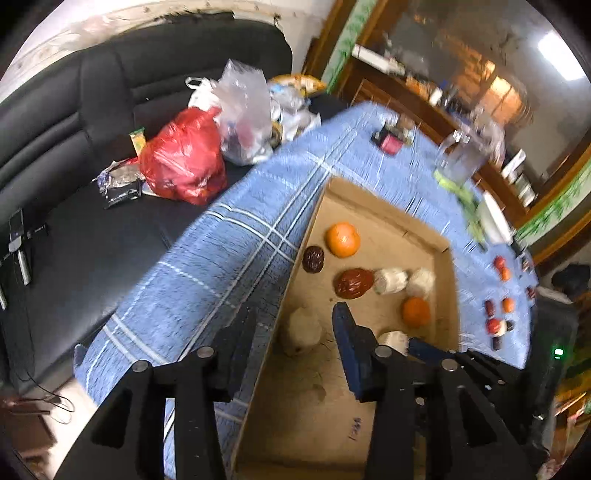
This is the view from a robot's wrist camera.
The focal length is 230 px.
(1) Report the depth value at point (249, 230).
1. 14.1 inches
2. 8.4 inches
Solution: 2
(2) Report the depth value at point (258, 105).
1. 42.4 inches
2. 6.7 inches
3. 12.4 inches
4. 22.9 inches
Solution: 4
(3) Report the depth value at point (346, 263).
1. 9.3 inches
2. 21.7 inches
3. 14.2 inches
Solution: 1
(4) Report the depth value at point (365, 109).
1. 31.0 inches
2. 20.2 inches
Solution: 2
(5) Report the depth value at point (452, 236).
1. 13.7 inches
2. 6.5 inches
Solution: 1
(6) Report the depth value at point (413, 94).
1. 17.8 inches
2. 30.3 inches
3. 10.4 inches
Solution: 2
